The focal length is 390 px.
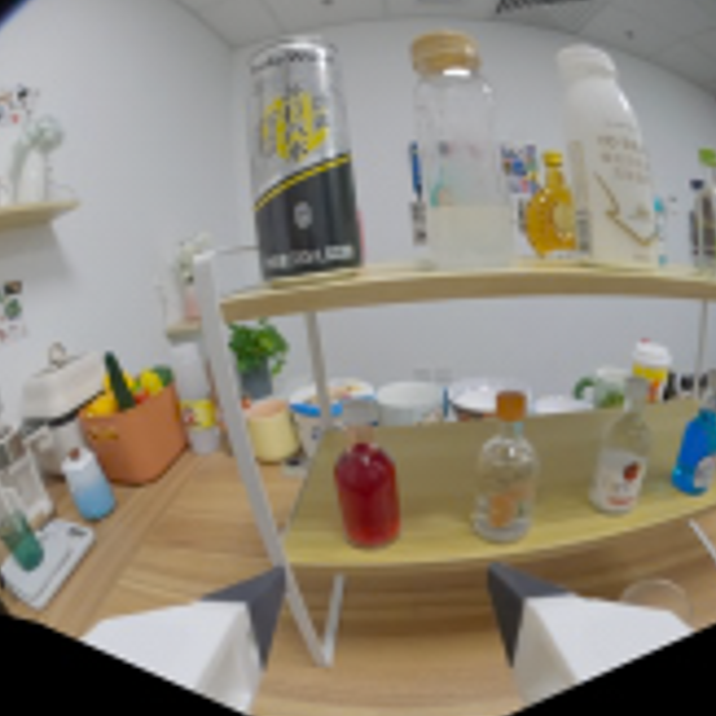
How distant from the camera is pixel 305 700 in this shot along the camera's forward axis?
23.1 cm

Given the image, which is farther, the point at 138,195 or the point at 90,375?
the point at 138,195

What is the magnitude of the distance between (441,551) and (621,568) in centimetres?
28.4

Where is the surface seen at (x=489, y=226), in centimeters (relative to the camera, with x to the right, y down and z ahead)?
(6.4, -6.6, 17.4)

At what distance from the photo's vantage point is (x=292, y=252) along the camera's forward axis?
17.9cm

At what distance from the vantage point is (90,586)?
1.159 feet

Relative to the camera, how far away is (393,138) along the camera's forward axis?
1762mm

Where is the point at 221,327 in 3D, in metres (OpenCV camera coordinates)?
(-0.066, -0.016, 0.177)

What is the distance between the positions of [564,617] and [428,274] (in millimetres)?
143

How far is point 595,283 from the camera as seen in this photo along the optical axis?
0.508ft

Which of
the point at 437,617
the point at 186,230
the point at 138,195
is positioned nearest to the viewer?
the point at 437,617

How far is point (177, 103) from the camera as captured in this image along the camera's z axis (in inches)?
49.05

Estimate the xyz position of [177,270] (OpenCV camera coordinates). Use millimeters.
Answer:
(-682, -342, 1318)

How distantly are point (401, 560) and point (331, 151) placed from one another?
0.237 m

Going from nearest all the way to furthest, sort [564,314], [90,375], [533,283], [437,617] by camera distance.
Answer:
[533,283]
[437,617]
[90,375]
[564,314]

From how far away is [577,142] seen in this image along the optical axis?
0.537ft

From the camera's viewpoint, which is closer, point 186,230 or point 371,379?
point 186,230

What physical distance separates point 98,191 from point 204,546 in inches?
42.33

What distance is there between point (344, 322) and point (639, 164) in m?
1.934

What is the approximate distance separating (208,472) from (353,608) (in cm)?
41.1

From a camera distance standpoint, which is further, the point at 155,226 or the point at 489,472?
the point at 155,226

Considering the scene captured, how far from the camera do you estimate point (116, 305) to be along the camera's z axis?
1.033 m

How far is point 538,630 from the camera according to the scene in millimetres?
70
